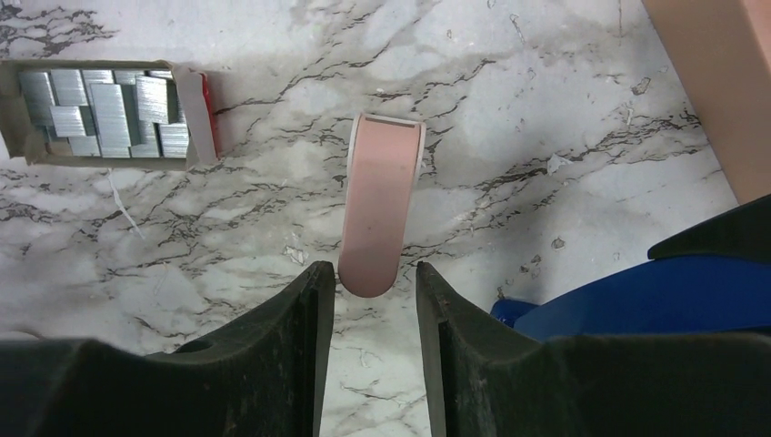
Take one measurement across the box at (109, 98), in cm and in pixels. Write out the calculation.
Real size ≈ 4.5 cm
Endpoints: (109, 167), (110, 61)
Apparent size = √((110 − 109)² + (167 − 61)²) = 106 px
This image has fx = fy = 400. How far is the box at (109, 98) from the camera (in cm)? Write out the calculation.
Distance = focal length × real size / apparent size = 400 × 4.5 / 106 = 17.0 cm
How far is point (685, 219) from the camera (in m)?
0.175
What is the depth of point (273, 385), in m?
0.070
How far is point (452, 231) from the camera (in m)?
0.179
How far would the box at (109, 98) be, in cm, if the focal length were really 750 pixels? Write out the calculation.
Distance = focal length × real size / apparent size = 750 × 4.5 / 106 = 31.8 cm
